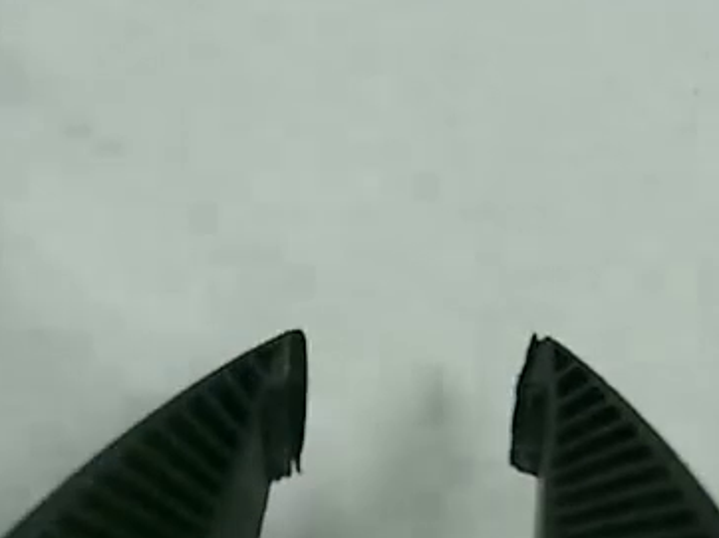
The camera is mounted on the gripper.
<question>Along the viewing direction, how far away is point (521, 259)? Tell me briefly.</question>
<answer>Measured from the camera, point (521, 259) is 15.4cm away.</answer>
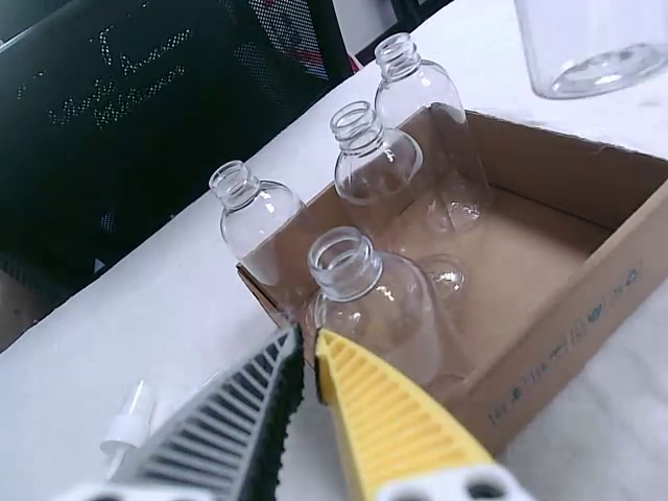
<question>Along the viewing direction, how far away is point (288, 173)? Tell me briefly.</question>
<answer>Measured from the camera, point (288, 173) is 44.5cm away.</answer>
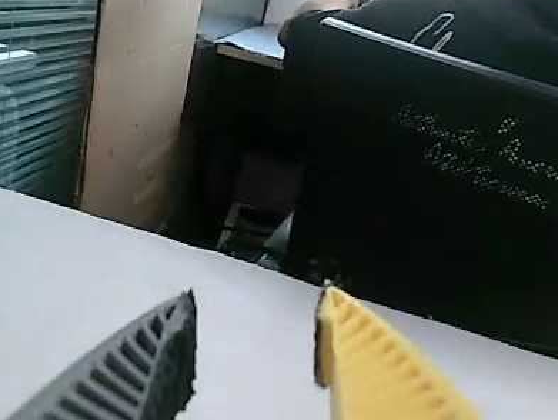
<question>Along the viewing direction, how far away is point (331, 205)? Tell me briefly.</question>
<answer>Measured from the camera, point (331, 205) is 67.3cm away.</answer>
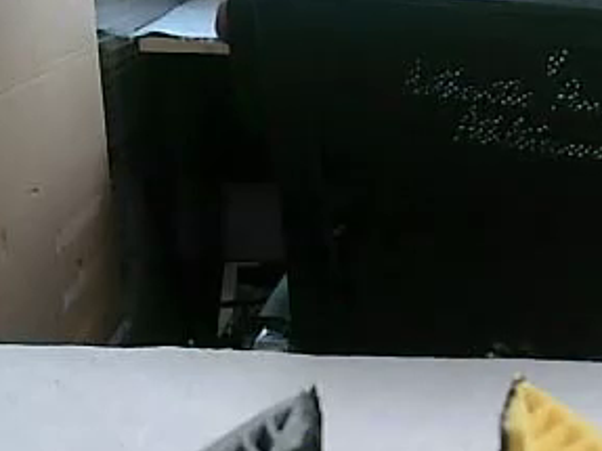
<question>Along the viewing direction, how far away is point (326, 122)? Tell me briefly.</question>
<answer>Measured from the camera, point (326, 122) is 61.7cm away.</answer>
